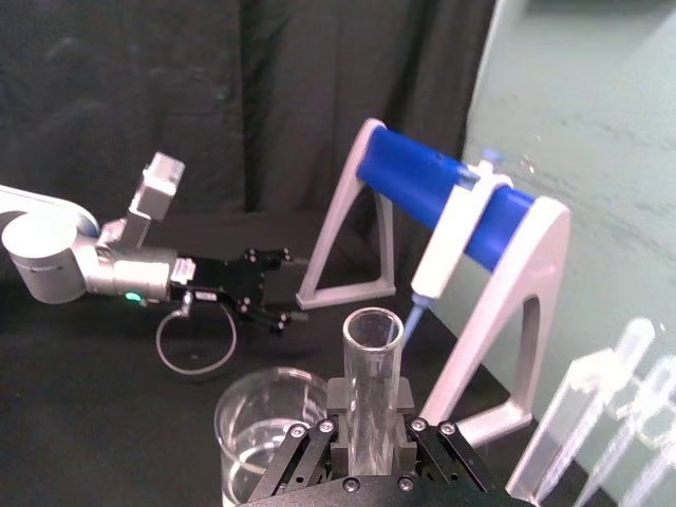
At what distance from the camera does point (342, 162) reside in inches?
36.55

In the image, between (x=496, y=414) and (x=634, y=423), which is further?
(x=496, y=414)

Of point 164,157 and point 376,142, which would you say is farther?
point 376,142

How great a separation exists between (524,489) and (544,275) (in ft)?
0.612

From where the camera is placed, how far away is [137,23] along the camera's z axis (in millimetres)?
684

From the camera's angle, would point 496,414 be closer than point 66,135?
Yes

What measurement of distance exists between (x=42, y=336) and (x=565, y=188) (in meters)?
0.839

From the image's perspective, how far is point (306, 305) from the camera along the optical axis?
62.4cm

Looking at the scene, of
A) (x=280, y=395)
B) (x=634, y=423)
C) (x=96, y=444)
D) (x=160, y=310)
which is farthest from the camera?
(x=160, y=310)

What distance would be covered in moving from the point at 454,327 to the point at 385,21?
2.397 ft

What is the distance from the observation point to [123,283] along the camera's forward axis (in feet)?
1.383

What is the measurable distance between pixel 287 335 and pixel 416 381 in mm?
180

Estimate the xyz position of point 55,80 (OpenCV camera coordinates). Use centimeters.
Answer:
(-47.2, -29.1, 69.0)

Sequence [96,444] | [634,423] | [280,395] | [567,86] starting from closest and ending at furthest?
[634,423]
[280,395]
[96,444]
[567,86]

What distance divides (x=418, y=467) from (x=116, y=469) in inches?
13.92

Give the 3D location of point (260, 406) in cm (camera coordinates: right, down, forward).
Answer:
(-6.4, 12.6, 34.4)

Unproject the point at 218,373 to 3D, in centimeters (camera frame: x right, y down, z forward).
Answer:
(-14.0, 14.0, 48.9)

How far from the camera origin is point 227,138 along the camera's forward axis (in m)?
0.822

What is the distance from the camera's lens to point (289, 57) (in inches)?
31.19

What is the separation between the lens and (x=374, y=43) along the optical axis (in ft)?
2.676

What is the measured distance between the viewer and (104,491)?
35.7 centimetres

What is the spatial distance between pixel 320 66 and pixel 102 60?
38.4cm

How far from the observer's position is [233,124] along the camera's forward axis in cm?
81.0
